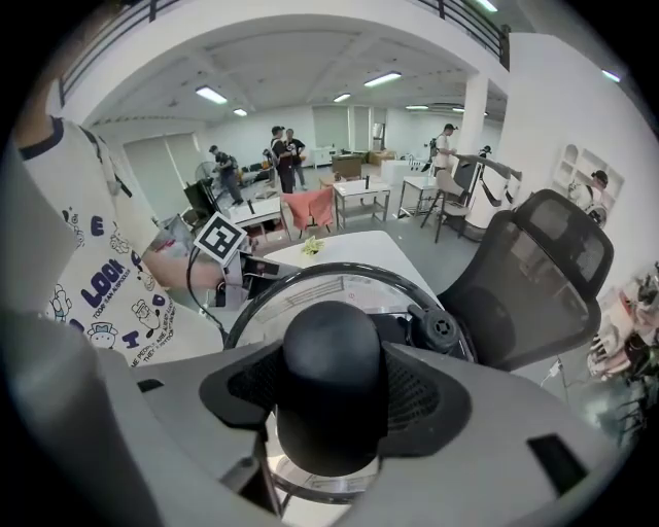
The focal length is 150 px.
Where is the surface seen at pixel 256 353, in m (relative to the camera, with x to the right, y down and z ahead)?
(-0.045, 0.051, 0.079)

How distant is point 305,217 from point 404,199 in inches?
91.12

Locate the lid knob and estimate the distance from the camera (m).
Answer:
(332, 340), 0.092 m

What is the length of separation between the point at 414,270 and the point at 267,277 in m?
0.50

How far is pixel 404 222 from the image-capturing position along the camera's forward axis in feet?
7.17

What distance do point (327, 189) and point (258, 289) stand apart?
1.92 metres

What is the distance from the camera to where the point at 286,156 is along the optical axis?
292.6cm

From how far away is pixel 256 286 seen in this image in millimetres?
278

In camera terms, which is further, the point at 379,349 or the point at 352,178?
the point at 352,178

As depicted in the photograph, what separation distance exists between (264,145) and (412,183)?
17.467ft

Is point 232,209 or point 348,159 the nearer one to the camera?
point 232,209

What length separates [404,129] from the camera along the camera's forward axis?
4531mm

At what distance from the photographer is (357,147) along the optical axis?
5.40 metres

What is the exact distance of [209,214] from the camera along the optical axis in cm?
299.3

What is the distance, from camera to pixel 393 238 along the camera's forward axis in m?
1.94

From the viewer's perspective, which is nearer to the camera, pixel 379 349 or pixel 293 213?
pixel 379 349

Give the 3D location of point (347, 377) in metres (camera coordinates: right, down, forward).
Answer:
(0.008, 0.067, 0.082)

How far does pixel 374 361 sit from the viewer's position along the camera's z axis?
0.288 ft
